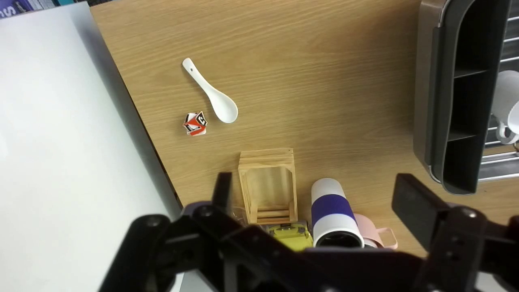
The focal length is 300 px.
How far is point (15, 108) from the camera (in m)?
0.442
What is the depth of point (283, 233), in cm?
68.5
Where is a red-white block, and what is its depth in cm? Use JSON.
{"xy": [195, 123], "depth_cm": 56.5}
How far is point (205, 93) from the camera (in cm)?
56.1
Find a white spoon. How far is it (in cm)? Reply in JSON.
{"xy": [215, 93], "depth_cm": 54.7}
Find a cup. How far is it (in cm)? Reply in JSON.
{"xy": [507, 97], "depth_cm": 42.7}
